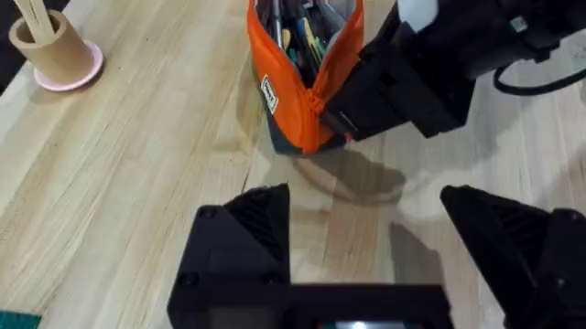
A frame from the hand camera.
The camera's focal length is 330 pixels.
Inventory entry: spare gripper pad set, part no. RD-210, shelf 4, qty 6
1. depth check: the point at (x=283, y=100) vs the point at (x=330, y=293), which is farther
Answer in JSON.
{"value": "point at (x=283, y=100)"}
2. How far does the tan cup at (x=55, y=46) lie from the point of view of this shot in mm? Answer in JSON.
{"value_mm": 353}
3. What's the camera's distance to the point at (x=201, y=258) in mm? Answer in JSON.
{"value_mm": 137}
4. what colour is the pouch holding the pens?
The pouch is mainly orange.
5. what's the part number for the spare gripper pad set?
The part number is RD-210.
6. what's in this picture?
A wrist-camera view of a light wood table with black gripper fingers in front, another black robot gripper at an orange pouch full of pens, and a tan cup on a pink dish.
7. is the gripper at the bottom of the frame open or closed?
Open
